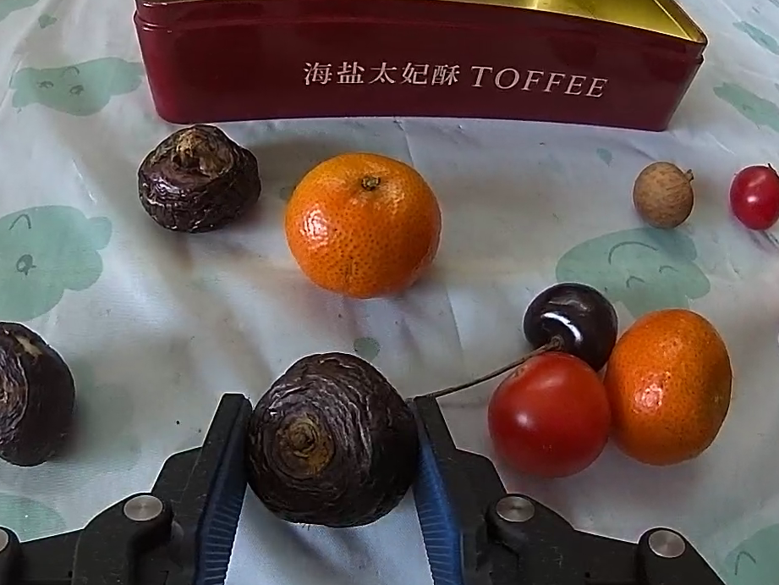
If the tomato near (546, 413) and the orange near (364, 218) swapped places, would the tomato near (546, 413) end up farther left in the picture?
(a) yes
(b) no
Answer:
(a)
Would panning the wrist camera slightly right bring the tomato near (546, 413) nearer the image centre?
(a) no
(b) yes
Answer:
(b)
